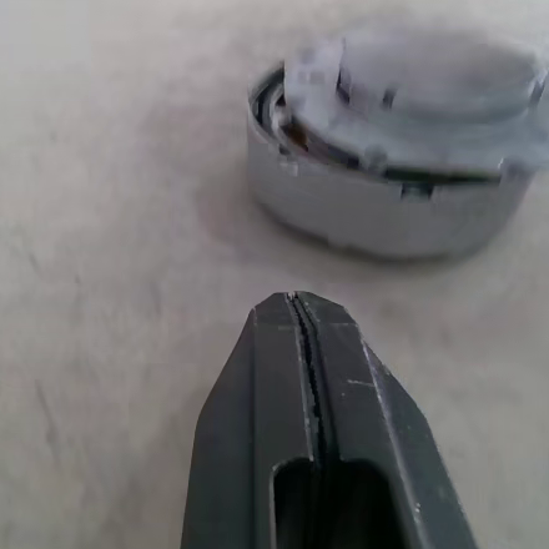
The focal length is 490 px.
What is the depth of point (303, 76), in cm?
13.2
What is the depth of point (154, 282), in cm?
12.3
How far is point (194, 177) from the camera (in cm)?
15.5
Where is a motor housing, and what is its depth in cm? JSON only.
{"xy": [386, 202], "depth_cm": 11.4}
